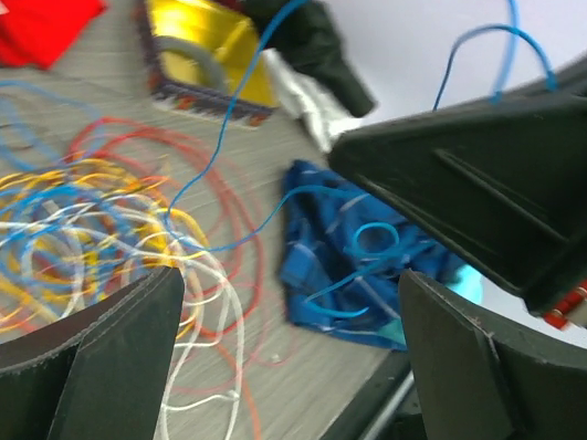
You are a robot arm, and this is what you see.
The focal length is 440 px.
camera depth of the spot at (150, 310) (centimetres) ... 11.7
the spot at (408, 233) or the spot at (572, 129) in front ... spot at (572, 129)
farther-by the spot at (401, 401) vs the spot at (32, 138) (centimetres) ... 14.5
lens-to-spot at (398, 231) distance (centimetres) ... 53.2
d(the spot at (32, 138), the spot at (572, 129)) (centimetres) ... 43.1
the spot at (196, 123) depth (centimetres) ... 55.7
distance from the spot at (408, 233) to the spot at (398, 231) (centimetres) ... 1.3
